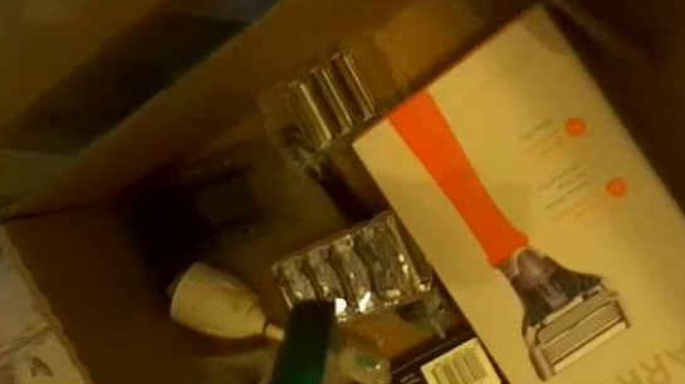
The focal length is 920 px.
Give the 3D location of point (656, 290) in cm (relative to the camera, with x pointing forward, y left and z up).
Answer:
(38.2, -13.4, -4.2)

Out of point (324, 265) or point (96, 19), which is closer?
point (96, 19)

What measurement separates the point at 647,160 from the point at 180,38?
206mm

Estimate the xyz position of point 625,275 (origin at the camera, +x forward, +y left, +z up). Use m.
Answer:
(0.386, -0.121, -0.036)

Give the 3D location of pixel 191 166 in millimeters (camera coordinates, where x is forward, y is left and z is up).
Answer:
(494, 78, 13)

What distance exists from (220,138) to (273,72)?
6.3cm

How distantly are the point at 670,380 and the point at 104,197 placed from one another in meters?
0.296

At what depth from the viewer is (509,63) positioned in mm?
393

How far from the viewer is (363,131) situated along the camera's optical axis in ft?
1.414

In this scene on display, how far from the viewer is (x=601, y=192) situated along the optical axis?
1.261 ft

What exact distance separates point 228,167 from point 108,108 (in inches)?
2.78

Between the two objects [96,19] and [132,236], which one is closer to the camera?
[96,19]

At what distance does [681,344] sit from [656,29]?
13.9cm

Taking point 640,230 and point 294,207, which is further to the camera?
point 294,207

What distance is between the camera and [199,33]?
413 millimetres

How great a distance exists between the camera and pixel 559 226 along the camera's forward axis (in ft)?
1.292

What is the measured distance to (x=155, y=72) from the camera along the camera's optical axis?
0.429 meters

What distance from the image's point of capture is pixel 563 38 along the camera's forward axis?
1.262ft

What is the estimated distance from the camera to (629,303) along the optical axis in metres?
0.387

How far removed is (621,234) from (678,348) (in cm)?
5.5

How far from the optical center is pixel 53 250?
450mm
